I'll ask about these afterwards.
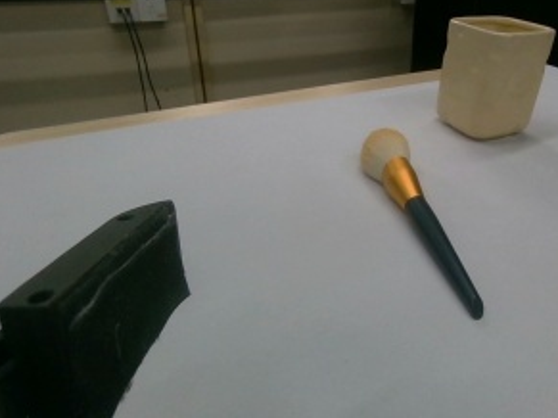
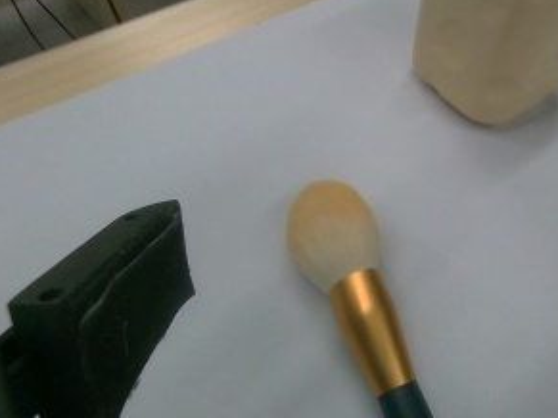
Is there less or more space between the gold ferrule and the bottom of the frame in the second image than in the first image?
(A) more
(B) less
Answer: B
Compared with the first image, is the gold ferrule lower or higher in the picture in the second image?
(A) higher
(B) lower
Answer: B
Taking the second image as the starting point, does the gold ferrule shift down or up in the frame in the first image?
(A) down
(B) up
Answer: B
